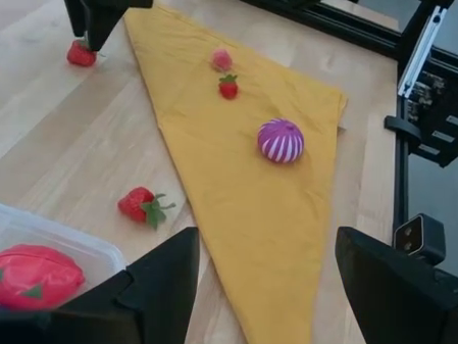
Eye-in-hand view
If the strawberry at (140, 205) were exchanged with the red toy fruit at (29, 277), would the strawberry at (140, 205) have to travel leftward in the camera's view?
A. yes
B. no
A.
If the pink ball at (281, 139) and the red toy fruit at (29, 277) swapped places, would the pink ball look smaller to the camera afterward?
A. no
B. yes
A.
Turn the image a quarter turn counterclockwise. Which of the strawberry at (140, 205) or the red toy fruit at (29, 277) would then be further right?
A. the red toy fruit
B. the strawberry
A.
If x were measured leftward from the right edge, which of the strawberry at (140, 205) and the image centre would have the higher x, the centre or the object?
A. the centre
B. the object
B.
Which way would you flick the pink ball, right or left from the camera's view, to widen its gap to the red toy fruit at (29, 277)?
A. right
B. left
A.
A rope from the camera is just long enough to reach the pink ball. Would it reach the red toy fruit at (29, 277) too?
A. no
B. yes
B.
